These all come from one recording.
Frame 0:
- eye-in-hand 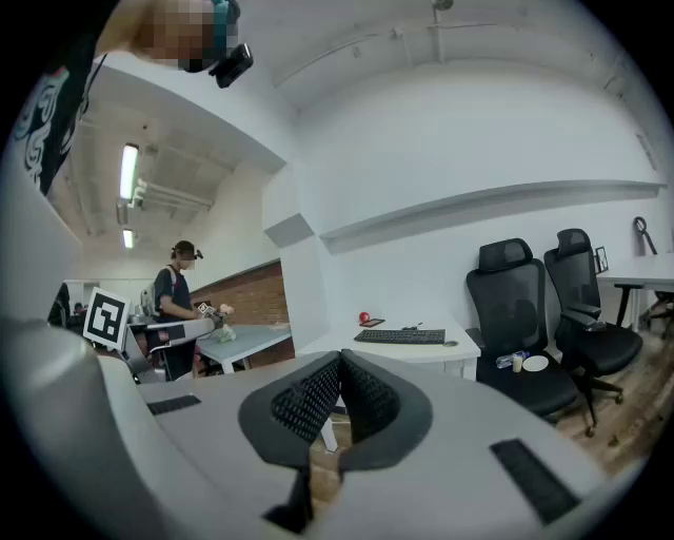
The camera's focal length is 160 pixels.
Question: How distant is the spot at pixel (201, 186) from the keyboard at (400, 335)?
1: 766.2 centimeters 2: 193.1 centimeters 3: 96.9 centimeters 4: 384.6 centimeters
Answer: 4

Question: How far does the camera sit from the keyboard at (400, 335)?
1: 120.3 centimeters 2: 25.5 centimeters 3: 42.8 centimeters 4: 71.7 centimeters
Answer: 4

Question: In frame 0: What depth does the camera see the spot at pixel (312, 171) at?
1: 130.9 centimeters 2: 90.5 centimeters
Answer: 1

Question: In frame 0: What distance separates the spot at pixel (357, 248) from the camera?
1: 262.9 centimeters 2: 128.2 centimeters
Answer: 2

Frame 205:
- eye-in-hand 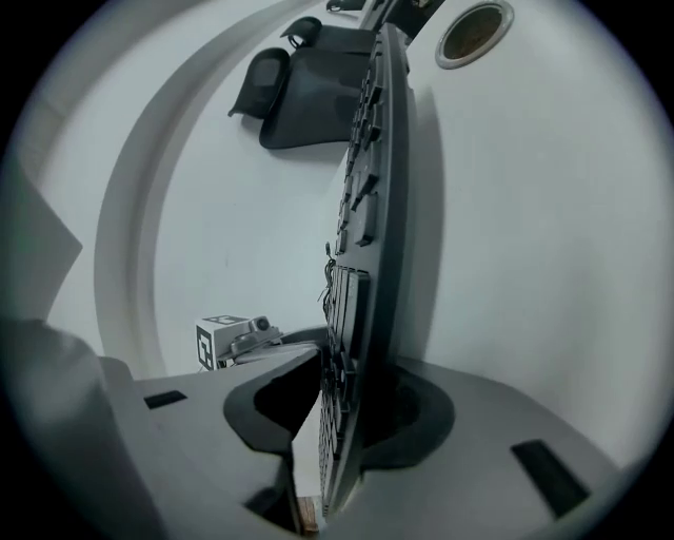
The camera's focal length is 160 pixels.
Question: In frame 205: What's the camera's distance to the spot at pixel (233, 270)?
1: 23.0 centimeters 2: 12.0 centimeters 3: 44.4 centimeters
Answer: 3

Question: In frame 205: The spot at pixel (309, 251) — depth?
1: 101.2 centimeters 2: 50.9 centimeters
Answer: 2

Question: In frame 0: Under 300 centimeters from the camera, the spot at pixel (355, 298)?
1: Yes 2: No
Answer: 1

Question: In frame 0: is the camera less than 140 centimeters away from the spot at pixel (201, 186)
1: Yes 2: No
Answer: 2

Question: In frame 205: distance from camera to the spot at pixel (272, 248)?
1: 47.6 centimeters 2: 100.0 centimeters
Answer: 1

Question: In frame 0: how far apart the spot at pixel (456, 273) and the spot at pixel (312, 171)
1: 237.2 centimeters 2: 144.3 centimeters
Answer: 2

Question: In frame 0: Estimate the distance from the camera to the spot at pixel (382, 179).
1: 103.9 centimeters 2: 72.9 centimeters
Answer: 1

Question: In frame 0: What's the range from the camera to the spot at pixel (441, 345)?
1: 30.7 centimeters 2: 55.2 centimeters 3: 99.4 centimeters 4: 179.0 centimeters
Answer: 2

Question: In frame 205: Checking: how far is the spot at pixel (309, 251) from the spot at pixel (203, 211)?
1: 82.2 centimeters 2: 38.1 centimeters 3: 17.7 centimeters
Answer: 2

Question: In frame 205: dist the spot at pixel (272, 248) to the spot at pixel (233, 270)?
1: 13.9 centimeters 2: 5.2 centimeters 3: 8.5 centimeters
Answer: 1

